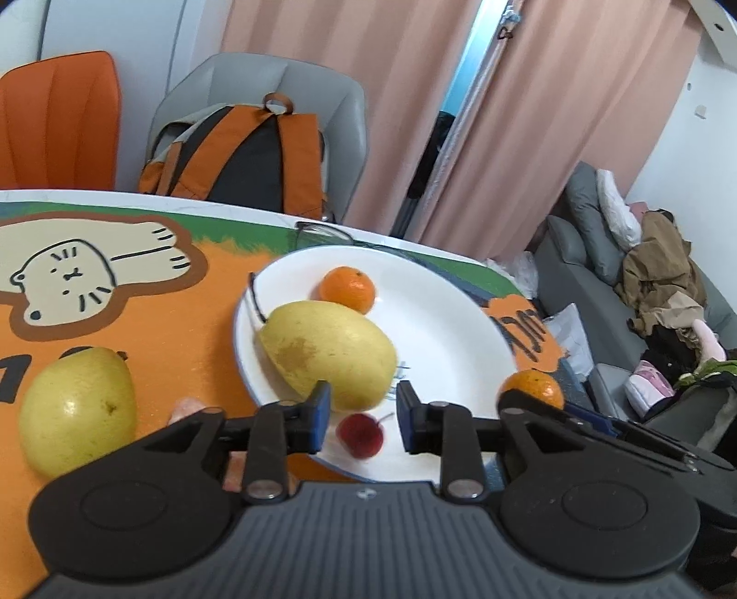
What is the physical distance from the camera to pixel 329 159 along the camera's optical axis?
0.611 m

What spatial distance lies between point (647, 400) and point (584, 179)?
1438mm

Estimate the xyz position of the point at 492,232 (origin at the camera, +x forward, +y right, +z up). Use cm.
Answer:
(177.1, 70.3, 41.0)

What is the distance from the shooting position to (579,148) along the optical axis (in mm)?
1478

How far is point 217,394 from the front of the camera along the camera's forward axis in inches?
7.76

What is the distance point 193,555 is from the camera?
0.039m

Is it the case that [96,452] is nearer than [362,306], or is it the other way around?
[96,452]

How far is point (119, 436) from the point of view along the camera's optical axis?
12.3 cm

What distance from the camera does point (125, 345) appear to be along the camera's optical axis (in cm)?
19.3

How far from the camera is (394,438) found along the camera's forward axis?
20.3 cm

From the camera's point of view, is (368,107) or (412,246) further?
(368,107)

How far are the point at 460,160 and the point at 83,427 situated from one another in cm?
161.2

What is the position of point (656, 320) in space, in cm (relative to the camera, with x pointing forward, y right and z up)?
(123.7, 144.3, -6.3)

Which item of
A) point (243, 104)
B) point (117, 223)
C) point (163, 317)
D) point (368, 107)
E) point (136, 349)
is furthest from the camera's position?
point (368, 107)

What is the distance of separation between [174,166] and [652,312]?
6.462ft

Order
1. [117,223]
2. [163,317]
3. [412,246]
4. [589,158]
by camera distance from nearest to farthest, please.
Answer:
[163,317]
[117,223]
[412,246]
[589,158]

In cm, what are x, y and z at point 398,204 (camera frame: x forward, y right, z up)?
(157.8, 15.9, 49.0)

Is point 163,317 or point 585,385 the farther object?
point 585,385

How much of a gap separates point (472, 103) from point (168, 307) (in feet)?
4.778

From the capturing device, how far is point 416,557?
1.68 inches

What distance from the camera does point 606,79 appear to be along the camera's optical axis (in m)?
1.168

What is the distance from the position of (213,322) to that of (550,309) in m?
1.804

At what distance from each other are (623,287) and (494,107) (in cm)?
117.8
